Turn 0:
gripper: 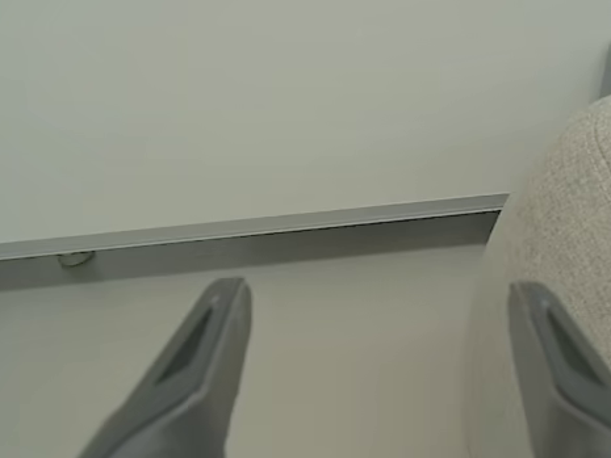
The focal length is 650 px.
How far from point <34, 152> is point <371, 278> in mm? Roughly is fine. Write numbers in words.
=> three hundred thirty-six millimetres
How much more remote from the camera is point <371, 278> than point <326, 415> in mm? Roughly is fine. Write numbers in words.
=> one hundred sixteen millimetres
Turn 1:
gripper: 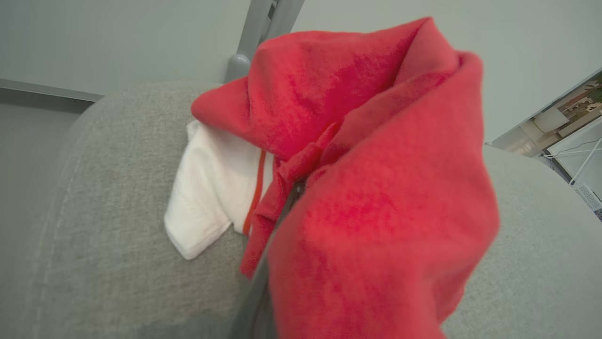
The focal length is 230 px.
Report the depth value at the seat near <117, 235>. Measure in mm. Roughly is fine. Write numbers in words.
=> one hundred two millimetres
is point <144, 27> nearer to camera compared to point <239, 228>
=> no
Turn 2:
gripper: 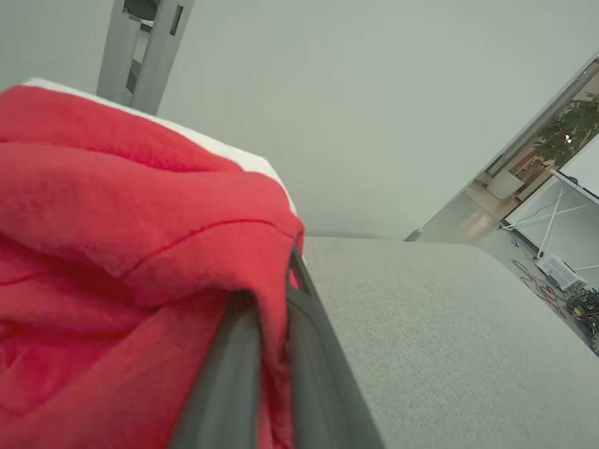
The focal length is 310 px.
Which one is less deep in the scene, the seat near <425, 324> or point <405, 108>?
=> the seat near <425, 324>
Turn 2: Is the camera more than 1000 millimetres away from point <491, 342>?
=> no
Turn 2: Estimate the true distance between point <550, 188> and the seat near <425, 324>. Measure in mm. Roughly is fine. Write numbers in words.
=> three thousand six hundred sixty-two millimetres
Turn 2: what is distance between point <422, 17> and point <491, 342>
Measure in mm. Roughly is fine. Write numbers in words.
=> five hundred twenty-two millimetres
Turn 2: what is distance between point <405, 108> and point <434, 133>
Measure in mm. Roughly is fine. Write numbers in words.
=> one hundred fifty-three millimetres
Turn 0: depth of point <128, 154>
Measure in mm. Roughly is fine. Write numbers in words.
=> five hundred eighty-nine millimetres
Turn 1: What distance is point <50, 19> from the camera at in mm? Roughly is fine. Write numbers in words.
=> three hundred ten millimetres
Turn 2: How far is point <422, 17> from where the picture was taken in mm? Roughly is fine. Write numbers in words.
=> five hundred thirty-four millimetres
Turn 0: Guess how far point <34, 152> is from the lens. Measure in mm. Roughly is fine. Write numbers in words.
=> five hundred eighty-seven millimetres
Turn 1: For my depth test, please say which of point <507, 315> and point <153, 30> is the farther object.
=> point <153, 30>
